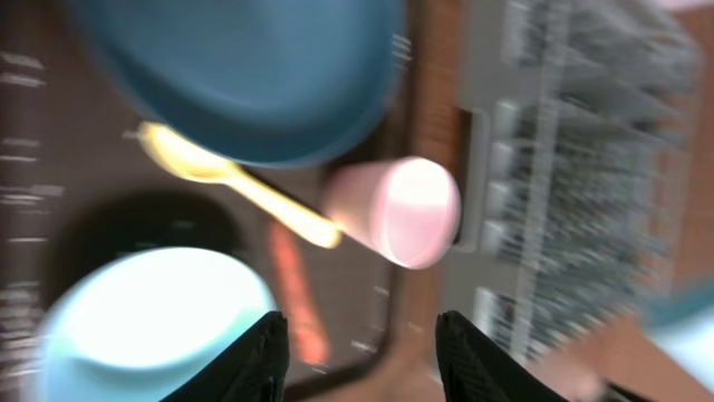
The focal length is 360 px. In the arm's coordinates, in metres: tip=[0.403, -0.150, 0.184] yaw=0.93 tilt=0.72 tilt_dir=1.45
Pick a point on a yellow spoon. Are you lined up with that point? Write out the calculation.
Yellow spoon: at (186, 161)
Going straight down, the gripper lands at: (188, 223)
Error right in the picture ≈ -0.002 m
Error up in the picture ≈ 0.042 m
Picture right, in the arm's axes = (cos(yaw), sin(yaw)) = (cos(0.93), sin(0.93)) = (0.598, 0.802)
Picture up, in the arm's axes = (-sin(yaw), cos(yaw)) = (-0.802, 0.598)
Move = error right · picture right + error up · picture up = -0.002 · (0.598, 0.802) + 0.042 · (-0.802, 0.598) = (-0.035, 0.024) m
New position = tip + move = (0.403, -0.150) + (-0.035, 0.024) = (0.368, -0.126) m
Length of the move = √((-0.035)² + 0.024²) = 0.042 m
Lined up (within 0.02 m)? 0.042 ≥ 0.02, so no
